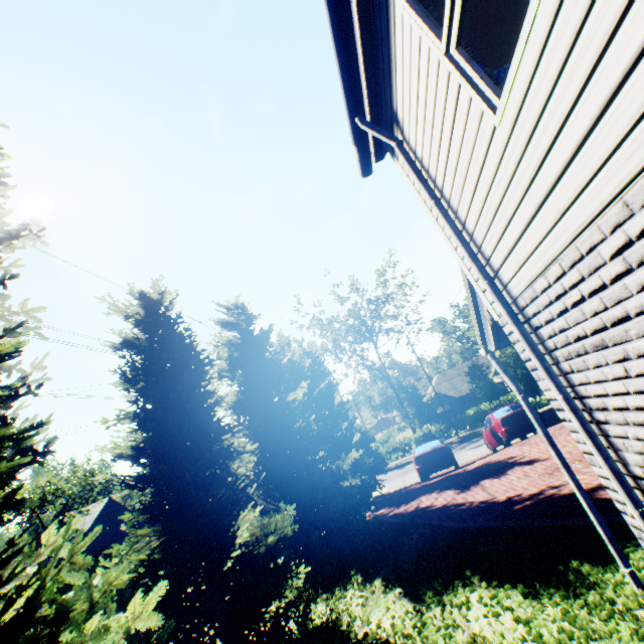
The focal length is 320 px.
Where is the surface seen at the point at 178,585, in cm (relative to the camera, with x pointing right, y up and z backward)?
(-278, -509, -623)

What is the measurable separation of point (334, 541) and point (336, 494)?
132 cm

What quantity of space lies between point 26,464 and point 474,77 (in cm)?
601

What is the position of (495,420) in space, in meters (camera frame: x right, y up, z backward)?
(7.93, -4.48, -14.71)

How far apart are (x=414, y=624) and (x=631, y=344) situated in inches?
235

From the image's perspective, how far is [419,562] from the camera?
271 inches

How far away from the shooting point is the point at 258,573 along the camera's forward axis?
6.27 m

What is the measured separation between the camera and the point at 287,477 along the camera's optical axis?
11.5 meters

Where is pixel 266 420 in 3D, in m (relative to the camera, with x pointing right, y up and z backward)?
(-2.17, -3.81, -12.52)

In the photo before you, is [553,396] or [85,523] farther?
[85,523]

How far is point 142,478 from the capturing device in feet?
21.1

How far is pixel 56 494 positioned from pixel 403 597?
6312cm

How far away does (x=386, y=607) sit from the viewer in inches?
243

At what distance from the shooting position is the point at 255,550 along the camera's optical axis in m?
7.30

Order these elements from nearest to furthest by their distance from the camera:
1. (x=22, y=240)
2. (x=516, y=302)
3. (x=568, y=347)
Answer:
(x=568, y=347), (x=516, y=302), (x=22, y=240)

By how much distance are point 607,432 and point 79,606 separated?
600cm

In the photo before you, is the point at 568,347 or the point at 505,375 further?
the point at 505,375

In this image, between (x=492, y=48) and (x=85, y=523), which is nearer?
(x=492, y=48)

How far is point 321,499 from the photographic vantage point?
11.4 m

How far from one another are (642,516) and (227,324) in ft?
43.5

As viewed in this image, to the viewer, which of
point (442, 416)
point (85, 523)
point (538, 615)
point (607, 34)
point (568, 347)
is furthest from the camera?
point (85, 523)

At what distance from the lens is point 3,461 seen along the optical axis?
10.8 ft

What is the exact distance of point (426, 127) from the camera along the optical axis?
3428 millimetres
